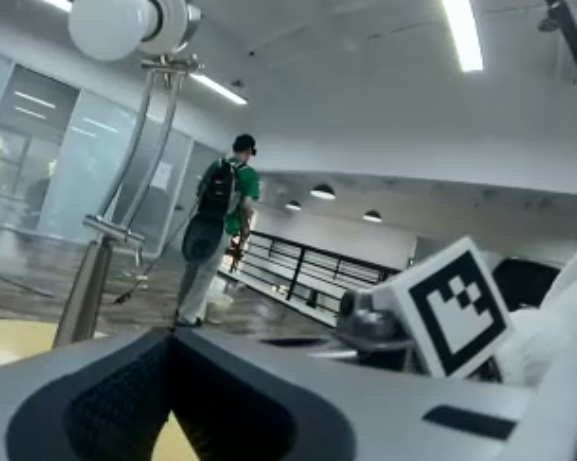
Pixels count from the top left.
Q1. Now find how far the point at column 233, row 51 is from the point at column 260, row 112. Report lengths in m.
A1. 1.661 meters or so.

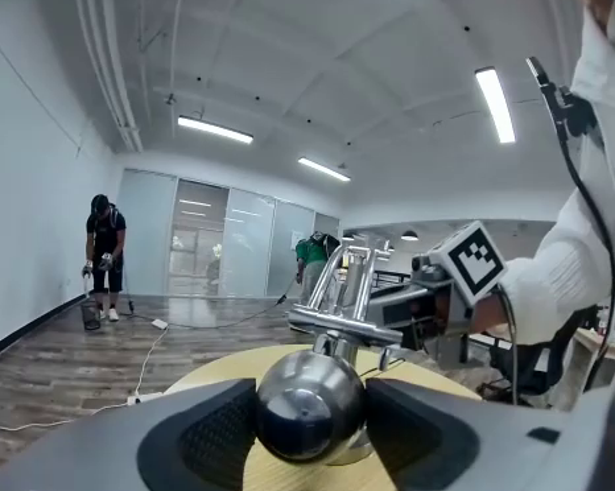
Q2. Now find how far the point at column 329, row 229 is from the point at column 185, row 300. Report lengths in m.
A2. 4.064 meters or so.

